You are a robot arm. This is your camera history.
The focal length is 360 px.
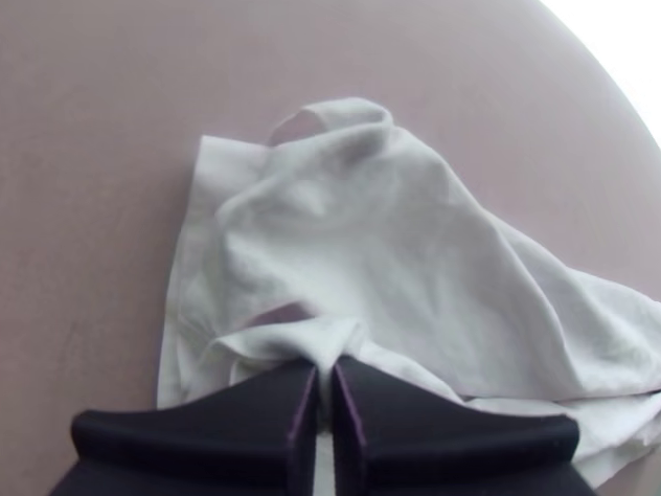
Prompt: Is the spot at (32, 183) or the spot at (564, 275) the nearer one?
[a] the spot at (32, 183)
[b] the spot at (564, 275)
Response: a

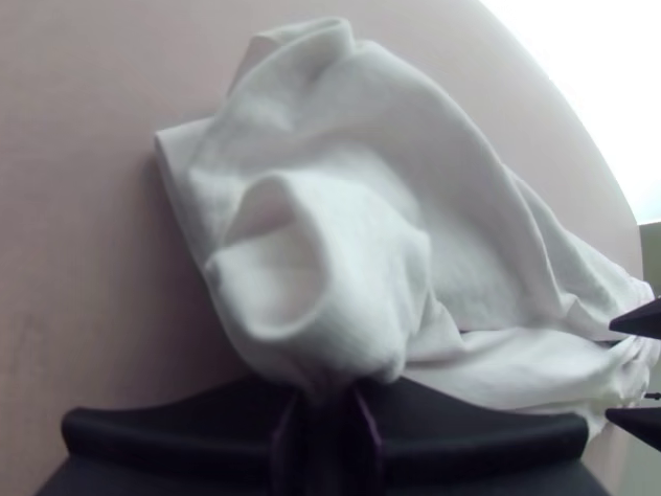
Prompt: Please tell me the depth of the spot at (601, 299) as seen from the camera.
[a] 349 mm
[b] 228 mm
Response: b

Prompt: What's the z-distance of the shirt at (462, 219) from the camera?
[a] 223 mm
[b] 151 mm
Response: b

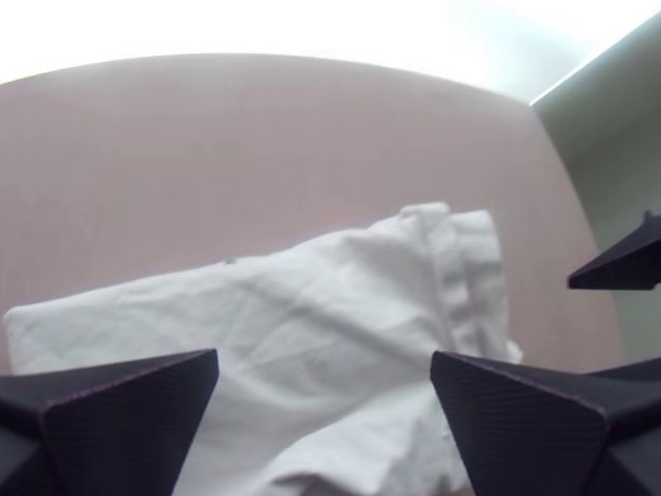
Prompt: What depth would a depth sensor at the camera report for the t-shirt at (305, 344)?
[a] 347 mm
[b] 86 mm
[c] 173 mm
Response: c

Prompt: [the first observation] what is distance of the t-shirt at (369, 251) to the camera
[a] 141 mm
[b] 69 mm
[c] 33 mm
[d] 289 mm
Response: a

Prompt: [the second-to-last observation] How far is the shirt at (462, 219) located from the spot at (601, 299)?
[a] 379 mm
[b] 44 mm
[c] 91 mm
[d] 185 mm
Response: d

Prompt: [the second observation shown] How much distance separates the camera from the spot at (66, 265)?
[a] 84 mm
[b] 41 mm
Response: a

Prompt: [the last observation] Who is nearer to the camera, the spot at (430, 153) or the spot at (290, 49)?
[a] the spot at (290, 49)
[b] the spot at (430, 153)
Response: b

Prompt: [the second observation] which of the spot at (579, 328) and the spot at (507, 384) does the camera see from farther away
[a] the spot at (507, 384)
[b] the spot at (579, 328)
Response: b

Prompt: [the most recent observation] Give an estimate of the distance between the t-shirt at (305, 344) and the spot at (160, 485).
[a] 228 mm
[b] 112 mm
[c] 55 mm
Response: b

